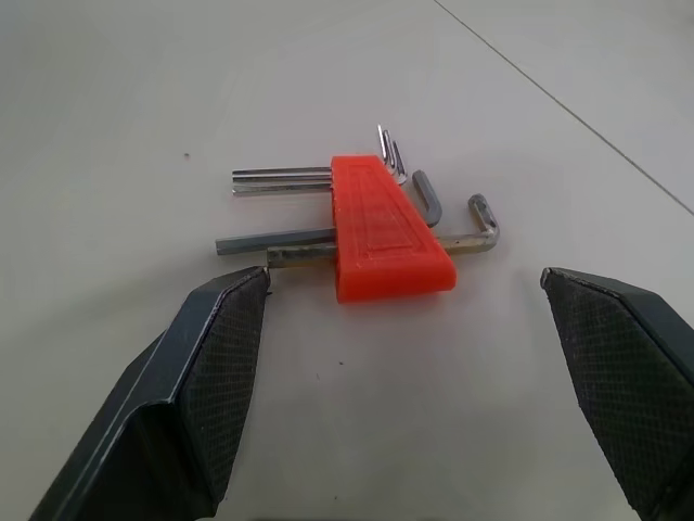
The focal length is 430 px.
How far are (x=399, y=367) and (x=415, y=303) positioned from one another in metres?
0.019

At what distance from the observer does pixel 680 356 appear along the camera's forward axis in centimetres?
6.1

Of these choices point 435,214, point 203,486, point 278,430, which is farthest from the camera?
point 435,214

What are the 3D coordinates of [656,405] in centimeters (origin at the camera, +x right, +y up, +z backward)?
(4.7, -2.2, -6.3)

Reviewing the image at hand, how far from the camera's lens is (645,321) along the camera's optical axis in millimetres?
68

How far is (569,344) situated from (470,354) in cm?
2.3

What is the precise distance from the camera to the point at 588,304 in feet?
0.272

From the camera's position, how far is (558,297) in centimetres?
9.5

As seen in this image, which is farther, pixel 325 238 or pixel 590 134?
pixel 590 134

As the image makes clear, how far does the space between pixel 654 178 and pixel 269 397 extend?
0.514 ft

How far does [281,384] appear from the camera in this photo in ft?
0.317

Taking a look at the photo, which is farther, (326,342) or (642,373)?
(326,342)

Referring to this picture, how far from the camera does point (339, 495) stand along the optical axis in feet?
0.275

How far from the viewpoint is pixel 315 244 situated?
116 millimetres

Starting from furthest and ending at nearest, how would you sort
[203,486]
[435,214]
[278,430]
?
1. [435,214]
2. [278,430]
3. [203,486]

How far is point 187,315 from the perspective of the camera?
0.071m

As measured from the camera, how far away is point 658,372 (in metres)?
0.063

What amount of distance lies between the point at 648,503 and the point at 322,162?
11.4 cm

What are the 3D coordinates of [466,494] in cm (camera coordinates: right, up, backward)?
(2.5, -4.6, -8.4)

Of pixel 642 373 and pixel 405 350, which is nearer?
pixel 642 373

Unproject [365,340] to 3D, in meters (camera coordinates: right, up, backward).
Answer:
(0.006, -0.020, -0.106)
